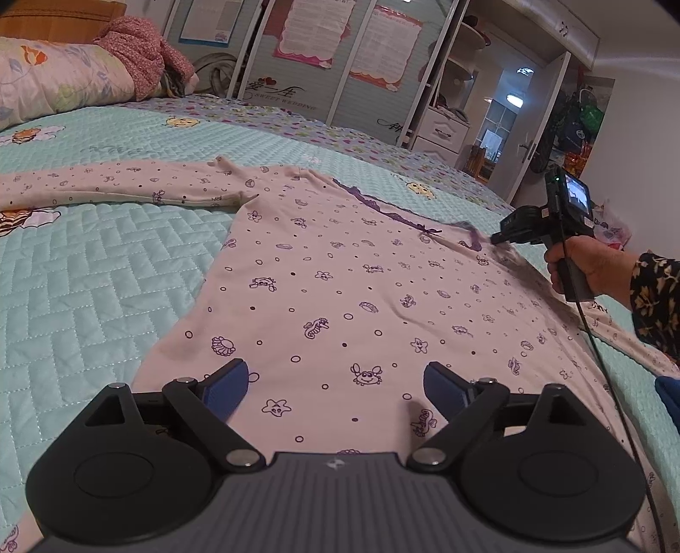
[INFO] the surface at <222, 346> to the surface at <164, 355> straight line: 29 millimetres
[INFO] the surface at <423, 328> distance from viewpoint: 209 millimetres
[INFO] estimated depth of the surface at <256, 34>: 1604 millimetres
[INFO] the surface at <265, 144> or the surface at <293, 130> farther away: the surface at <293, 130>
